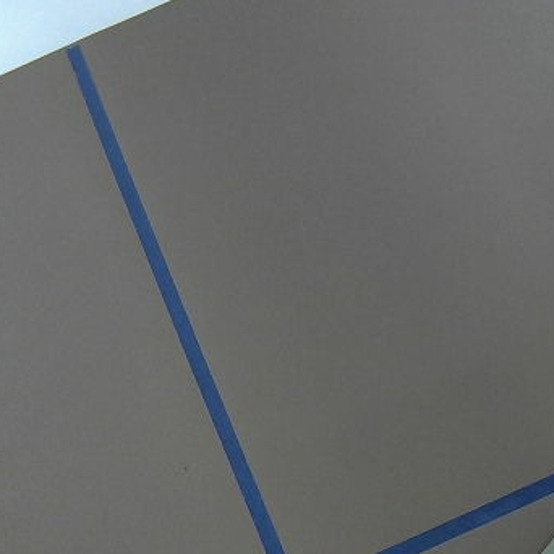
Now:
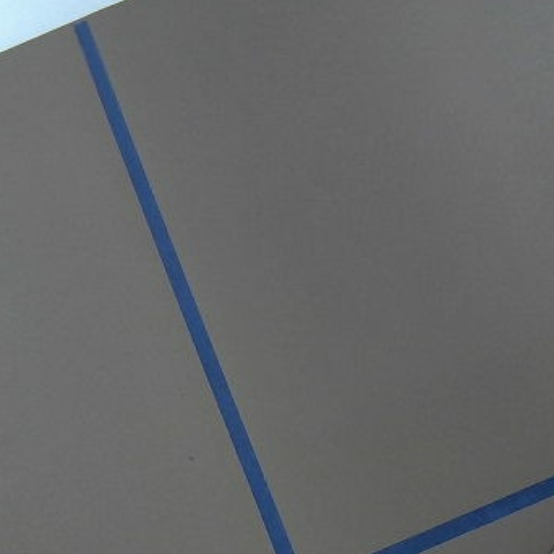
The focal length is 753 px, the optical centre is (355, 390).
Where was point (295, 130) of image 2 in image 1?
[282, 147]
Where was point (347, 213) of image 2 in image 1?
[334, 226]
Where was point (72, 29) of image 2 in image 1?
[64, 54]
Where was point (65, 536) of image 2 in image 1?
[64, 547]
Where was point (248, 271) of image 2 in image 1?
[239, 285]
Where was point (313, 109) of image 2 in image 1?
[300, 126]
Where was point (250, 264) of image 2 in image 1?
[240, 278]
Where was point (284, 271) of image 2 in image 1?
[273, 284]
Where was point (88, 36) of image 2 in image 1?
[80, 60]
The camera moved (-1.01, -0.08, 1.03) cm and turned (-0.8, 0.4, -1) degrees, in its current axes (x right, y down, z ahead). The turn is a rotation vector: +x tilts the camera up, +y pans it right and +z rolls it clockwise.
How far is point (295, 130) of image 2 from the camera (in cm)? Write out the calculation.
Same point in image 1: (282, 147)
Lens distortion: small
Corrected for the turn = (282, 147) rotated by (0.8, -0.4, 1) degrees = (281, 134)
Disparity in x = 281 - 295 = -14 px
Pixels from centre = 281 - 355 = -74 px
Depth = (focal length * move right - pixels from centre * move ahead) / disparity = (753 * (-1.01) - (-74) * 1.03) / (-14) = (-760.53 - (-76.22)) / (-14) = -684.31 / (-14) = 48.9 cm
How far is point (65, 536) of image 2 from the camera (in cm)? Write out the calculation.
Same point in image 1: (64, 547)
Lens distortion: small
Corrected for the turn = (64, 547) rotated by (0.8, -0.4, 1) degrees = (56, 531)
Disparity in x = 56 - 65 = -9 px, too small to triangulate
Estimated depth ~ 44.5 cm
